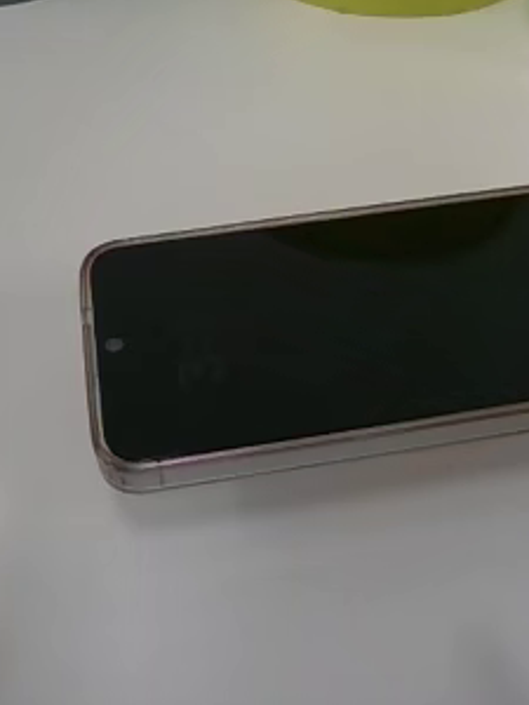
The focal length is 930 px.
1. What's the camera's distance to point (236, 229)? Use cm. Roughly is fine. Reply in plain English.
Close to 27cm.
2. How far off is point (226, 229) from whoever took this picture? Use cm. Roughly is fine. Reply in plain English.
Looks like 27cm.
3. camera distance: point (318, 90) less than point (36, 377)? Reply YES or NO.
NO
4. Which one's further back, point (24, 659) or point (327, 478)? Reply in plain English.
Point (327, 478), by depth.
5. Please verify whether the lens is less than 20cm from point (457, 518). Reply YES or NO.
NO
